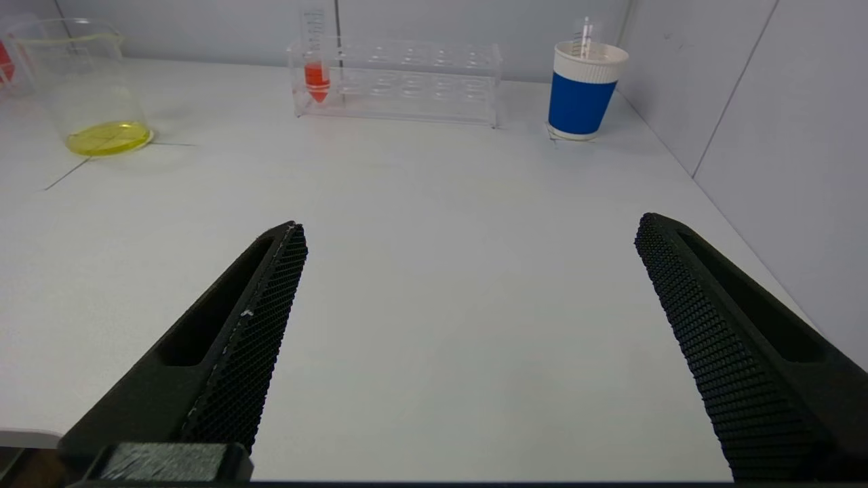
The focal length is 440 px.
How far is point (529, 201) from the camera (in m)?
0.396
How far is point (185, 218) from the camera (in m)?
0.351
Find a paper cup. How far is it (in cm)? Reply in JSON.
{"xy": [586, 76], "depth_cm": 45.0}
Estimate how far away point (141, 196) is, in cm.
37.2
